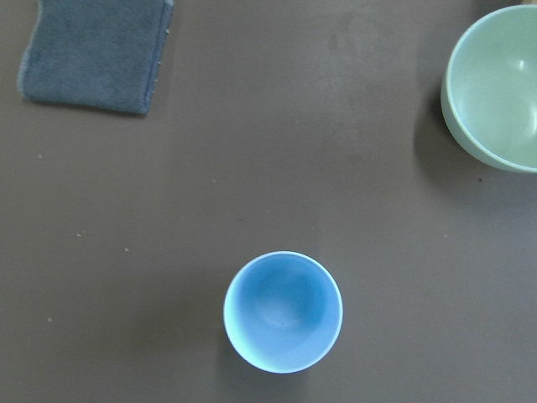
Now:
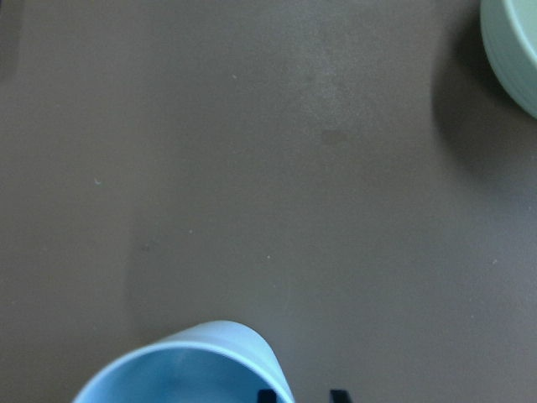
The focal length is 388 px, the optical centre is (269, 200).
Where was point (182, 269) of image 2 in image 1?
[263, 232]
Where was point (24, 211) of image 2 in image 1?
[172, 195]
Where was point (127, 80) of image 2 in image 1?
[233, 121]
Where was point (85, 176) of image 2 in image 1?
[207, 176]
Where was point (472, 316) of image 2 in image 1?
[431, 266]
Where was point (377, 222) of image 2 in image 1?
[377, 210]
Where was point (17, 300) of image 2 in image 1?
[167, 246]
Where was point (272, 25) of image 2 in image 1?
[320, 91]
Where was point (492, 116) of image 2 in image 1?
[449, 151]
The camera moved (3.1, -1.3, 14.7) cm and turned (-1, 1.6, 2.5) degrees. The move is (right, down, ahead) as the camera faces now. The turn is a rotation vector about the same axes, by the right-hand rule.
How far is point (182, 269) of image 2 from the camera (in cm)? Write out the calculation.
Match in image 1: (263, 232)
Lens distortion: small
Without the rotation = (263, 232) rotated by (1, -1.6, -2.5) degrees = (253, 226)
Parallax in x = 253 - 182 = 71 px
Pixels from centre = 253 - 269 = -16 px
Depth = (focal length · move right - pixels from centre · move ahead) / parallax = (388 · 3.1 - (-16) · 14.7) / 71 = (1202.8 - (-235.2)) / 71 = 1438 / 71 = 20.3 cm
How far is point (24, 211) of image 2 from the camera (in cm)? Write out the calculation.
Match in image 1: (172, 195)
Lens distortion: small
Without the rotation = (172, 195) rotated by (1, -1.6, -2.5) degrees = (160, 193)
Parallax in x = 160 - 24 = 136 px
Pixels from centre = 160 - 269 = -109 px
Depth = (focal length · move right - pixels from centre · move ahead) / parallax = (388 · 3.1 - (-109) · 14.7) / 136 = (1202.8 - (-1602.3)) / 136 = 2805.1 / 136 = 20.6 cm
